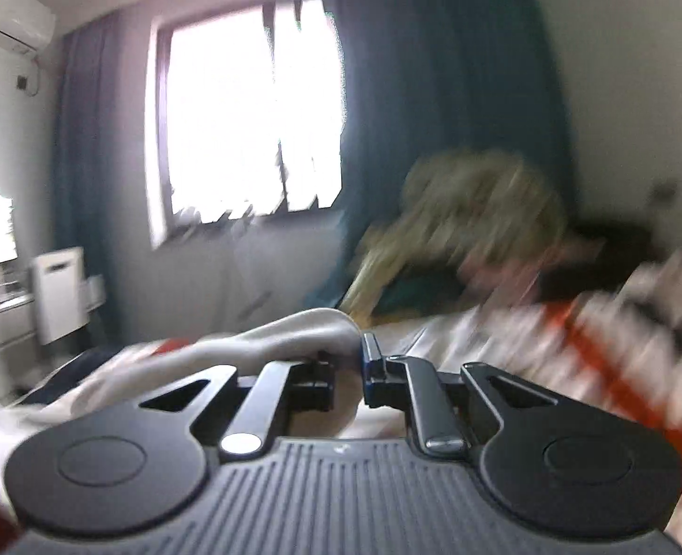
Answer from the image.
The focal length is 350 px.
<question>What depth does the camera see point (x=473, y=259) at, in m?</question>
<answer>1.279 m</answer>
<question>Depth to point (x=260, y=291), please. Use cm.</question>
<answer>177.9 cm</answer>
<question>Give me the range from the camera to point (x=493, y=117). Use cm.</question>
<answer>161.3 cm</answer>
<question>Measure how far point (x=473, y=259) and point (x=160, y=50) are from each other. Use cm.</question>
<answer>217.2 cm</answer>
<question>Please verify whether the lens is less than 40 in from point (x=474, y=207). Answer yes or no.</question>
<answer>no</answer>
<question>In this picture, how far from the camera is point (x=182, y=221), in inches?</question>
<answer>73.4 in</answer>
